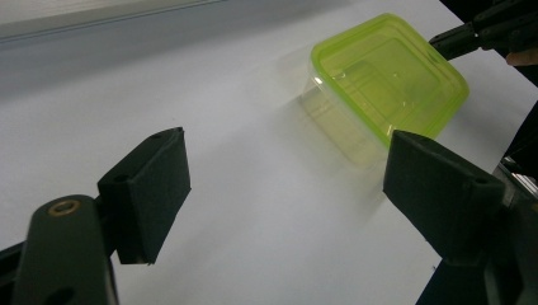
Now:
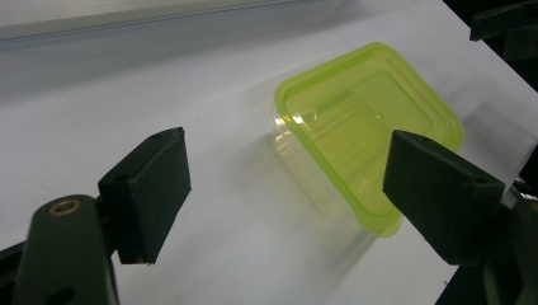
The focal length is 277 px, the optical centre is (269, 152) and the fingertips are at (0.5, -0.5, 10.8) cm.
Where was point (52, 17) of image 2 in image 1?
[9, 20]
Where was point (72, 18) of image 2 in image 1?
[32, 20]
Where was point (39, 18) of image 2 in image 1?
out of view
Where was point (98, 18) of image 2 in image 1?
[61, 19]
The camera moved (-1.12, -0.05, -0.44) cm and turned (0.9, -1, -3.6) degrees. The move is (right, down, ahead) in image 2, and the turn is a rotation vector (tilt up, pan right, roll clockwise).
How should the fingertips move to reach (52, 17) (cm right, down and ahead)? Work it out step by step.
Same point in image 1: (9, 20)
Lens distortion: small
With the camera's turn undone = (9, 20) rotated by (-0.9, 1, 3.6) degrees = (28, 12)
Disparity in x = 28 − 52 = -24 px
Pixels from centre = 28 − 269 = -241 px
Depth = (focal length × move right − pixels from centre × move ahead) ÷ disparity = (277 × (-1.12) − (-241) × (-0.44)) ÷ (-24) = (-310.24 − 106.04) ÷ (-24) = -416.28 ÷ (-24) = 17.3 cm
Right of the camera ≈ -13.7 cm
Down from the camera ≈ -8.6 cm
From the fingertips = (right, down, depth) − fingertips = (-13.7, -8.6, 17.3) − (0.5, -0.5, 10.8) = (-14.2, -8.1, 6.5) cm
If I closed now, would that point be between the fingertips? no
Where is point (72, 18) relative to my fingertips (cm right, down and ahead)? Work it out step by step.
Same point in image 1: (32, 20)
Lens distortion: small
With the camera's turn undone = (32, 20) rotated by (-0.9, 1, 3.6) degrees = (50, 13)
Disparity in x = 50 − 72 = -22 px
Pixels from centre = 50 − 269 = -219 px
Depth = (focal length × move right − pixels from centre × move ahead) ÷ disparity = (277 × (-1.12) − (-219) × (-0.44)) ÷ (-22) = (-310.24 − 96.36) ÷ (-22) = -406.6 ÷ (-22) = 18.5 cm
Right of the camera ≈ -13.3 cm
Down from the camera ≈ -9.1 cm
From the fingertips = (right, down, depth) − fingertips = (-13.3, -9.1, 18.5) − (0.5, -0.5, 10.8) = (-13.8, -8.6, 7.7) cm
If I closed now, would that point be between the fingertips? no
